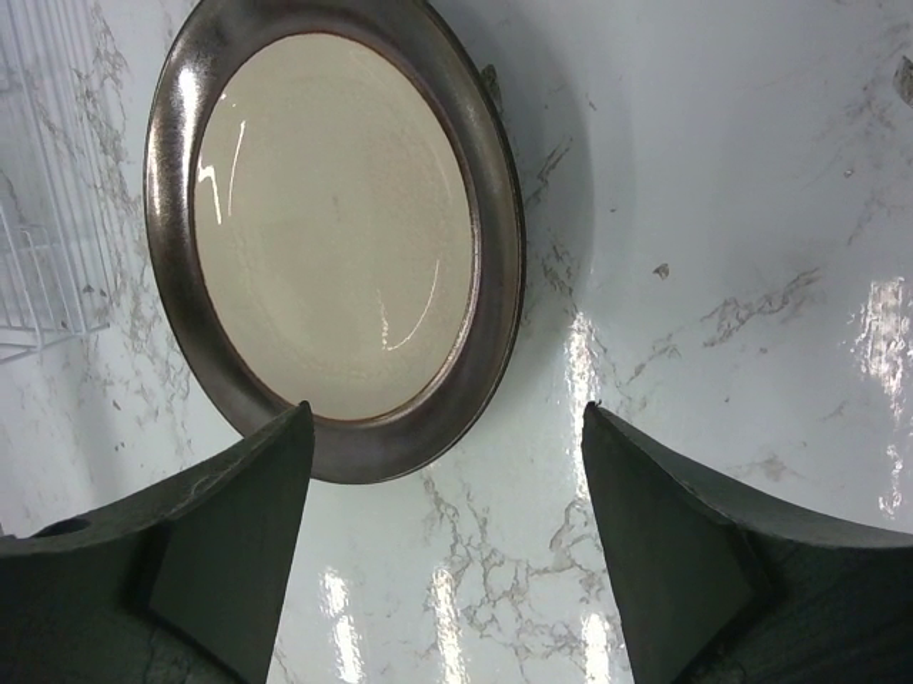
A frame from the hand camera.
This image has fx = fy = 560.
Prompt: I need to line up with the rack at (43, 214). How far sideways?
Response: left: 31 cm

Prompt: I need to line up with the cream plate at (335, 230). How far sideways?
Response: left: 5 cm

Prompt: how far in front of the tool tip is the rack at (43, 214), along the approach
Response: 27 cm

